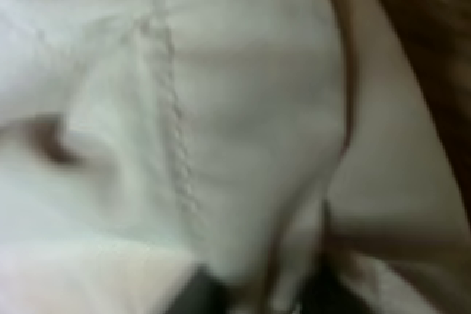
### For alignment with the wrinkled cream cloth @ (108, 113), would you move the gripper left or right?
left

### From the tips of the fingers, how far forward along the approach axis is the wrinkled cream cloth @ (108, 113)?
0.04 metres

